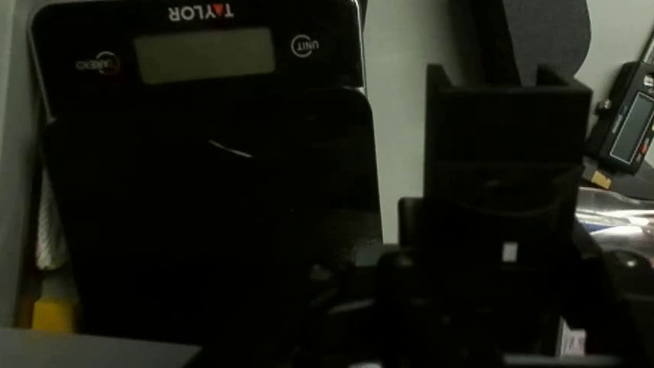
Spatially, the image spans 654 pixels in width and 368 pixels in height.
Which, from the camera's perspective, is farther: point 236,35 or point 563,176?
point 236,35

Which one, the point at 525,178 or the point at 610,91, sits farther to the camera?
the point at 610,91

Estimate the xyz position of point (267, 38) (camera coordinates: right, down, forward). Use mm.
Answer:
(-28, -70, 267)

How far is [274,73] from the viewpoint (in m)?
0.271

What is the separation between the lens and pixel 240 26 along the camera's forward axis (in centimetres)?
26.5

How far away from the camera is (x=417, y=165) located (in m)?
0.318

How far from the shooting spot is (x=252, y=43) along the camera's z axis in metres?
0.267

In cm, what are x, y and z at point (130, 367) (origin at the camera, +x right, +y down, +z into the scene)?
(-7.3, 6.8, 22.0)

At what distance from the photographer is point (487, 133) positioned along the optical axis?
0.131m

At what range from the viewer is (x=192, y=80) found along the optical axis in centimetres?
26.9

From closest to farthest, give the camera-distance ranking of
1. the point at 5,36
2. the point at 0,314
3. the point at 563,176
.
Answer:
the point at 563,176, the point at 5,36, the point at 0,314

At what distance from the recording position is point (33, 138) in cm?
28.0

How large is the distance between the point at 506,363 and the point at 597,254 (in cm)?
4.9

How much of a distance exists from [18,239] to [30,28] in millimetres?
101

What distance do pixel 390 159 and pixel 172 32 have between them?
13.2 cm

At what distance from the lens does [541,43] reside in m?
0.263

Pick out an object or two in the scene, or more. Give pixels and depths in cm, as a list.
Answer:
- black holder [538,6]: 26.0 cm
- drawer [401,55]: 30.5 cm
